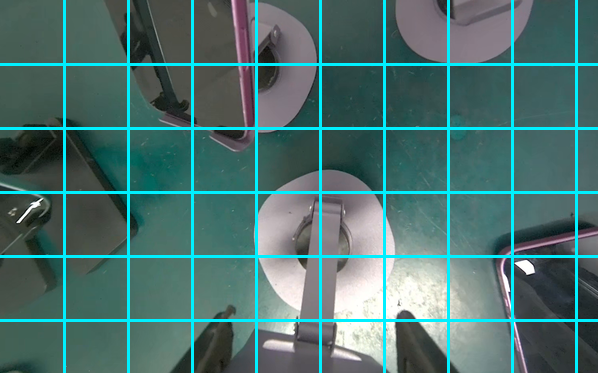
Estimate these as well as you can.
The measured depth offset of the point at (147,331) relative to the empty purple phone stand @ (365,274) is 8.5 cm.
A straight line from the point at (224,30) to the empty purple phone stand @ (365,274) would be 14.1 cm long.
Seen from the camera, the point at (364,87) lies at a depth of 18.3 cm.
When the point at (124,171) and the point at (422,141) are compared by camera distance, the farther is the point at (124,171).
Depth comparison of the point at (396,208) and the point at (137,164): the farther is the point at (137,164).
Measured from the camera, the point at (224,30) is 11.0 cm away.
